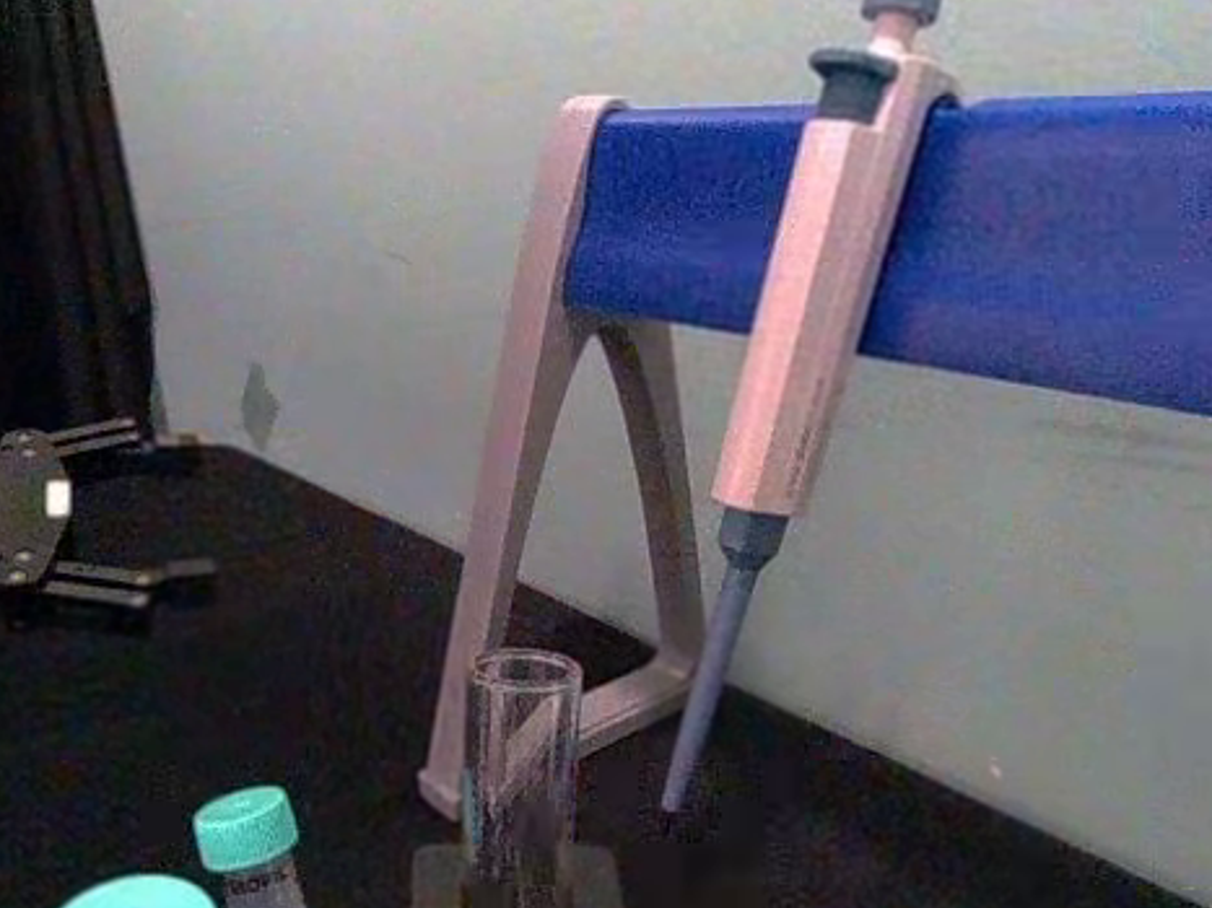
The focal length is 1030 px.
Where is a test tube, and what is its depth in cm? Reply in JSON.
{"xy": [528, 693], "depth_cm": 13.5}
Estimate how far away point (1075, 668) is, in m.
0.38
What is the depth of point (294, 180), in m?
0.72
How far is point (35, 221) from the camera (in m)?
0.92
